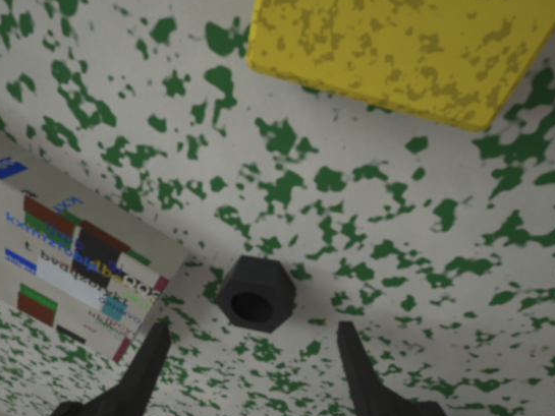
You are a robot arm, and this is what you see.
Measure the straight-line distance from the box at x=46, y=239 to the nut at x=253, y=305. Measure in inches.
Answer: 3.9 in
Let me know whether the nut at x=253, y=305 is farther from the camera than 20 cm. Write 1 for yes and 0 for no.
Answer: 0
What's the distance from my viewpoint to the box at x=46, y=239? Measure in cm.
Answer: 12.0 cm
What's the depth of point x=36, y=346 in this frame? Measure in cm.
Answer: 23.1 cm
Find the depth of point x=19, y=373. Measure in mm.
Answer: 272 mm
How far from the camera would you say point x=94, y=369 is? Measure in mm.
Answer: 231 mm
